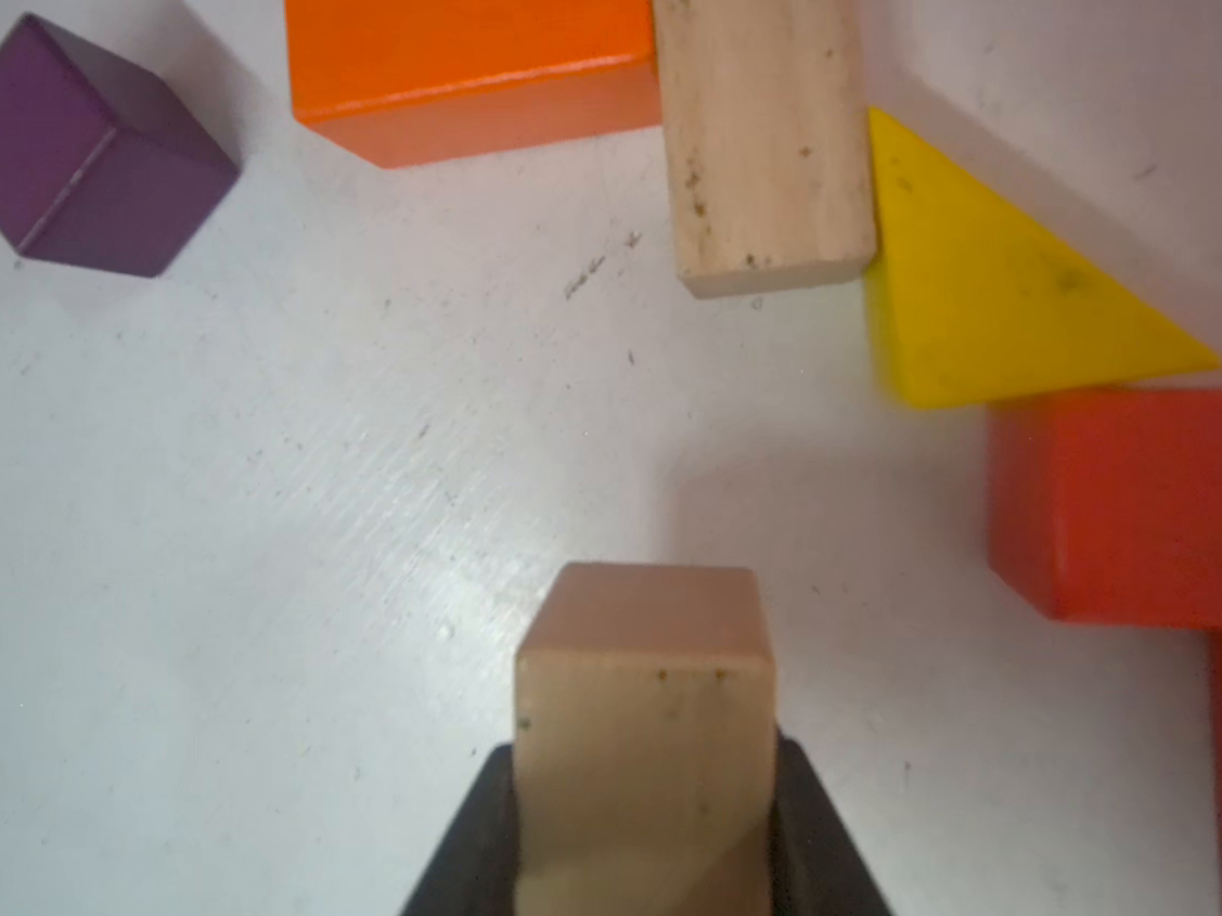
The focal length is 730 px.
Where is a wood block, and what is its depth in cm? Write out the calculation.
Pixel: (756, 18)
Edges: (658, 66), (859, 49)
Span in the image = √((859 − 658)² + (66 − 49)²) = 202 px
True span ≈ 2.9 cm
Distance from the camera = focal length × true span ÷ span in the image = 730 × 2.9 ÷ 202 = 10.5 cm
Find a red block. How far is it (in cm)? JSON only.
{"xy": [1204, 511], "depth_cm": 9.6}
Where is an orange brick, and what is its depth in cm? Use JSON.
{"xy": [466, 13], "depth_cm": 11.2}
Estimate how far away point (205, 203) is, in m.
0.15
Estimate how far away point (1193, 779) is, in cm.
12.2
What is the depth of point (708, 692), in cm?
7.7
